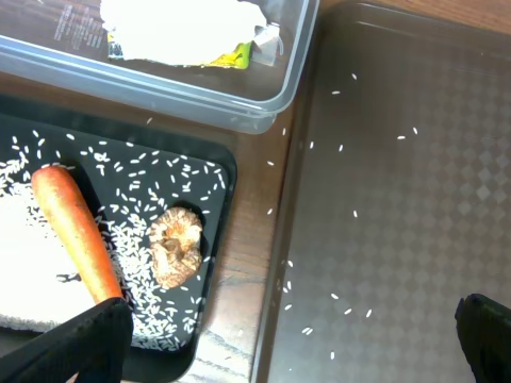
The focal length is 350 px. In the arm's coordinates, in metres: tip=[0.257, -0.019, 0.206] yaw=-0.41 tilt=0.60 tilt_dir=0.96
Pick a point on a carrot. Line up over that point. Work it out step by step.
Carrot: at (60, 198)
Going straight down, the gripper lands at: (261, 260)
Offset right in the image ≈ -0.157 m
Offset up in the image ≈ 0.048 m
Image right, in the arm's axes = (cos(yaw), sin(yaw)) = (cos(-0.41), sin(-0.41)) = (0.917, -0.399)
Image up, in the arm's axes = (-sin(yaw), cos(yaw)) = (0.399, 0.917)
Move = offset right × image right + offset up × image up = -0.157 × (0.917, -0.399) + 0.048 × (0.399, 0.917) = (-0.125, 0.107) m
Target = tip + move = (0.257, -0.019) + (-0.125, 0.107) = (0.132, 0.088) m
Length of the move = √((-0.125)² + 0.107²) = 0.165 m
Lined up before the move (within 0.02 m)? 0.165 ≥ 0.02, so no
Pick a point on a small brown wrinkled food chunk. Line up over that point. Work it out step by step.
Small brown wrinkled food chunk: at (176, 228)
Going straight down, the gripper lands at: (261, 260)
Offset right in the image ≈ -0.071 m
Offset up in the image ≈ 0.027 m
Image right, in the arm's axes = (cos(yaw), sin(yaw)) = (cos(-0.41), sin(-0.41)) = (0.917, -0.399)
Image up, in the arm's axes = (-sin(yaw), cos(yaw)) = (0.399, 0.917)
Move = offset right × image right + offset up × image up = -0.071 × (0.917, -0.399) + 0.027 × (0.399, 0.917) = (-0.054, 0.053) m
Target = tip + move = (0.257, -0.019) + (-0.054, 0.053) = (0.203, 0.034) m
Length of the move = √((-0.054)² + 0.053²) = 0.076 m
Lined up before the move (within 0.02 m)? 0.076 ≥ 0.02, so no
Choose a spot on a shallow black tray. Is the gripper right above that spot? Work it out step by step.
Shallow black tray: at (459, 118)
Going straight down, the gripper lands at: (261, 260)
Offset right in the image ≈ 0.192 m
Offset up in the image ≈ 0.138 m
Image right, in the arm's axes = (cos(yaw), sin(yaw)) = (cos(-0.41), sin(-0.41)) = (0.917, -0.399)
Image up, in the arm's axes = (-sin(yaw), cos(yaw)) = (0.399, 0.917)
Move = offset right × image right + offset up × image up = 0.192 × (0.917, -0.399) + 0.138 × (0.399, 0.917) = (0.231, 0.050) m
Target = tip + move = (0.257, -0.019) + (0.231, 0.050) = (0.488, 0.031) m
Length of the move = √(0.231² + 0.050²) = 0.236 m
Lined up (within 0.02 m)? 0.236 ≥ 0.02, so no
